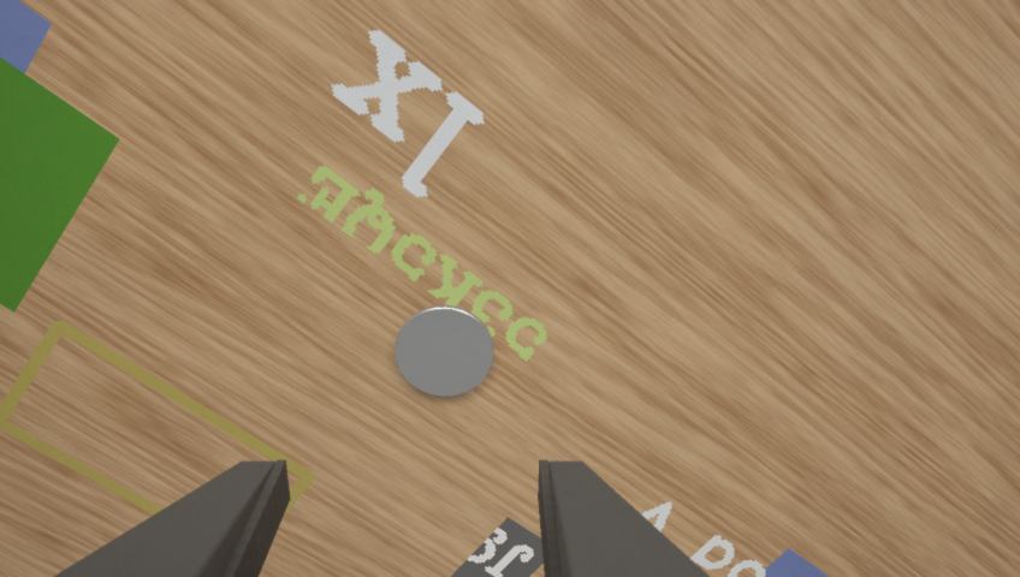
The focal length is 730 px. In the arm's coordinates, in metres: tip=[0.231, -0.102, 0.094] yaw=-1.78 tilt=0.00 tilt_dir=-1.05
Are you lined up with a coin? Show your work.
Coin: pixel (444, 350)
Spot straight below the gripper: (439, 326)
Offset right in the picture ≈ 0.001 m
Offset up in the picture ≈ -0.007 m
Picture right, in the arm's axes = (cos(yaw), sin(yaw)) = (cos(-1.78), sin(-1.78)) = (-0.208, -0.978)
Picture up, in the arm's axes = (-sin(yaw), cos(yaw)) = (0.978, -0.208)
Move = offset right * picture right + offset up * picture up = 0.001 * (-0.208, -0.978) + (-0.007) * (0.978, -0.208) = (-0.007, 0.000) m
Goal = tip + move = (0.231, -0.102) + (-0.007, 0.000) = (0.224, -0.102) m
Length of the move = sqrt((-0.007)^2 + 0.000^2) = 0.007 m
Lined up (within 0.02 m)? 0.007 < 0.02, so yes
